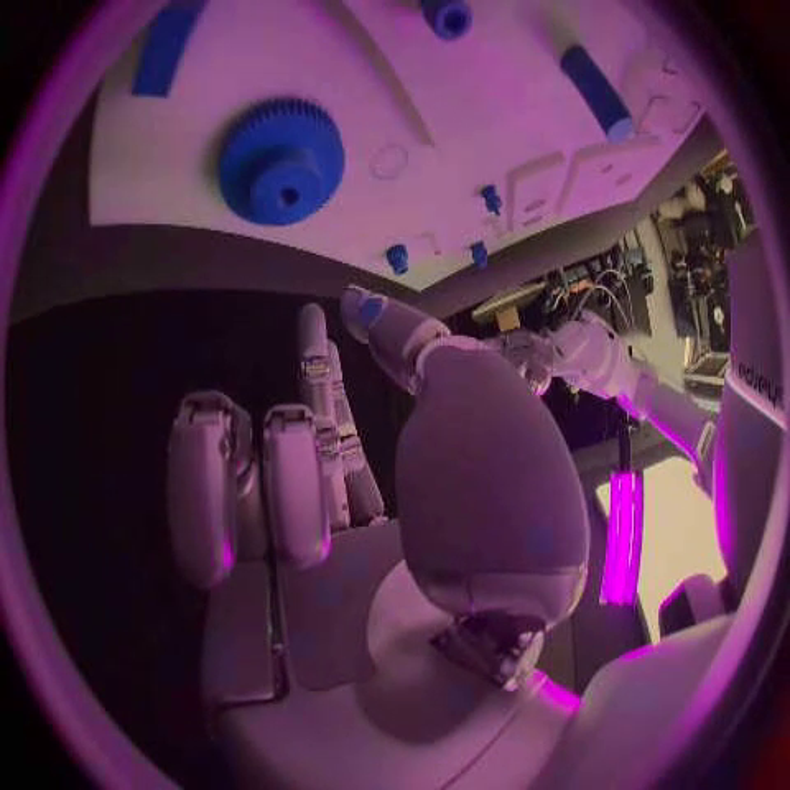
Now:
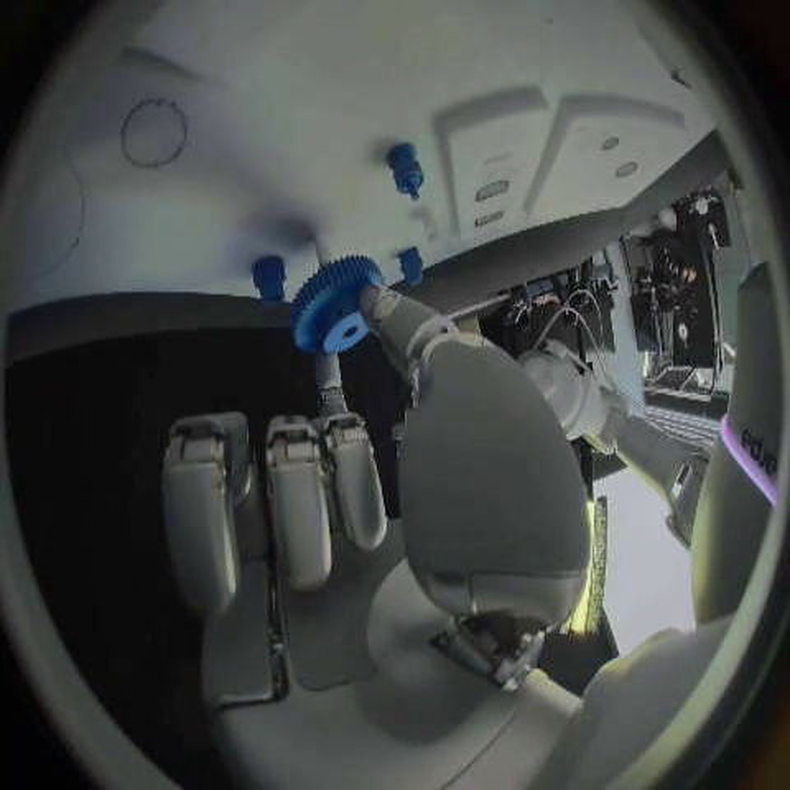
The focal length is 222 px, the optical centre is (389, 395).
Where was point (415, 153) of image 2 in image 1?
[496, 190]
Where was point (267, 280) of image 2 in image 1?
[398, 260]
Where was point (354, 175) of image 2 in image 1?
[462, 201]
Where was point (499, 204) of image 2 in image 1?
[539, 212]
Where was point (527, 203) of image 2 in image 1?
[557, 209]
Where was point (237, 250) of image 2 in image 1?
[384, 238]
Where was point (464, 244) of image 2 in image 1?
[516, 237]
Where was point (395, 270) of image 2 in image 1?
[467, 257]
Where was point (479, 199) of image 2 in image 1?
[527, 211]
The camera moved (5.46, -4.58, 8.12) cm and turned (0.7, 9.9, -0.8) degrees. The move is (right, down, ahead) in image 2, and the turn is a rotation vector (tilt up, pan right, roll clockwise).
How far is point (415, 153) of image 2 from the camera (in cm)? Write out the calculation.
Match in image 1: (496, 190)
Lens distortion: too large to triangulate
Estimated depth: about 8.4 cm
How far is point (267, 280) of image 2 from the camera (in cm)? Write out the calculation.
Match in image 1: (398, 260)
Lens distortion: too large to triangulate
Estimated depth: about 12.5 cm
